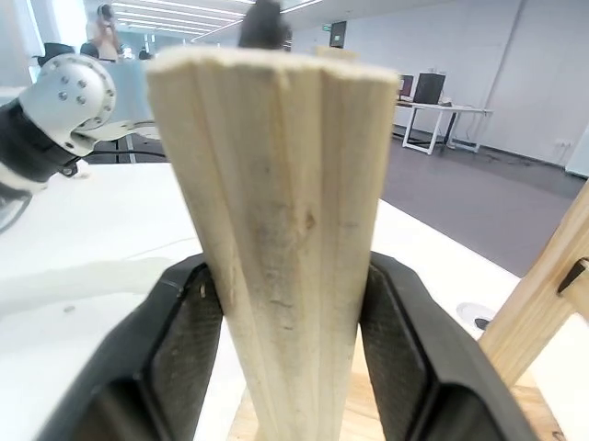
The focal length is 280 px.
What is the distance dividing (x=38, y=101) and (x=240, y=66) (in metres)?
0.254

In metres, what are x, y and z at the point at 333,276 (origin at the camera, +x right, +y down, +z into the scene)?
(0.010, 0.010, 0.070)

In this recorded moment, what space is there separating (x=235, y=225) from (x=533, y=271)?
21.4 centimetres

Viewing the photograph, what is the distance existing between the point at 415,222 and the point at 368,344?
0.521m

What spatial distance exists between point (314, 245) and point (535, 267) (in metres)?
0.198

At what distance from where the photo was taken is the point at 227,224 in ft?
0.210

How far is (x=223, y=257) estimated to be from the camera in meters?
0.070

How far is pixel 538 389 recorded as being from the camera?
0.841ft

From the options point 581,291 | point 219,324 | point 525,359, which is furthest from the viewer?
point 525,359

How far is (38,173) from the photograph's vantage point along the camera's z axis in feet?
0.794

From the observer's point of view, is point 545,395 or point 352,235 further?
point 545,395

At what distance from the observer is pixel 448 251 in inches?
18.29

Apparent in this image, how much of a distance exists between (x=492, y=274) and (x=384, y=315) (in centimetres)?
45.3

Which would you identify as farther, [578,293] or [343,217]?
[578,293]

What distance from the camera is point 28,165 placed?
0.761 feet

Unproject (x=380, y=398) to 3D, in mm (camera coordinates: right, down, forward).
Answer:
(22, 40, 70)

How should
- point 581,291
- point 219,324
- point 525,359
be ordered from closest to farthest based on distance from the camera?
point 219,324
point 581,291
point 525,359

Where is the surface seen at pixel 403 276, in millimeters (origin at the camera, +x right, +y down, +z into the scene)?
(28, 10, 70)

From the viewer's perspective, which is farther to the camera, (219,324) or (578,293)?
(578,293)

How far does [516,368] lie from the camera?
21.3 centimetres

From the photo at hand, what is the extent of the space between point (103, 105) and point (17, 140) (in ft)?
0.259

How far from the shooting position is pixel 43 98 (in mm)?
207

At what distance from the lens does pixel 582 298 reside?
158 millimetres
